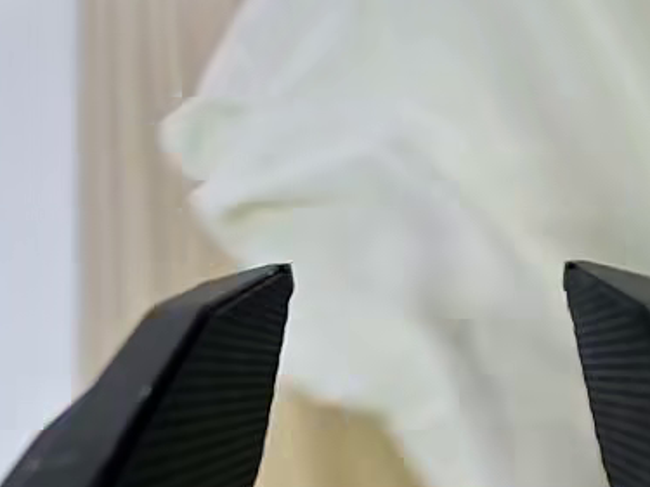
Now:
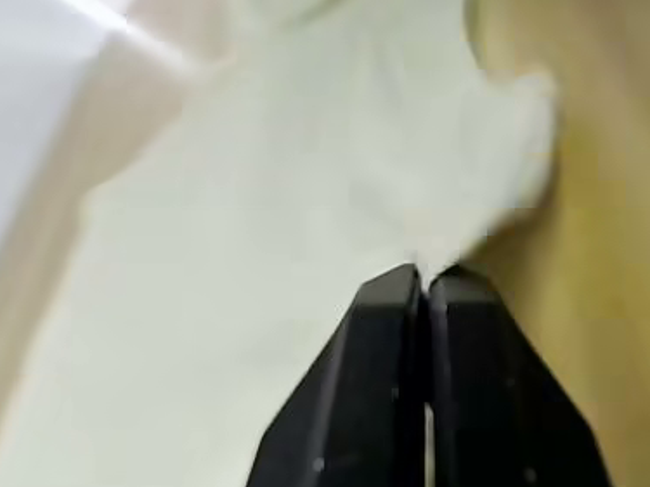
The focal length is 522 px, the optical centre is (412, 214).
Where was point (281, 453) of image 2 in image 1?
on the gripper
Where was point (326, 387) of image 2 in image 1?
on the gripper
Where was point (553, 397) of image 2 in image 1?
on the gripper
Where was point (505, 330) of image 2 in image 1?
on the gripper
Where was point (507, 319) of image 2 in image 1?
on the gripper
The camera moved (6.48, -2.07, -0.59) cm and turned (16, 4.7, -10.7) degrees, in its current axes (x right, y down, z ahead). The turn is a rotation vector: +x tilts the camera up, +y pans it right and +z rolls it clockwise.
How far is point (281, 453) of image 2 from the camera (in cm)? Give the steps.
Match in image 1: it moves with the camera, so can't triangulate
Estimated depth ≈ 6.1 cm
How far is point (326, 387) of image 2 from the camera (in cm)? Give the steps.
Match in image 1: it moves with the camera, so can't triangulate
Estimated depth ≈ 6.6 cm
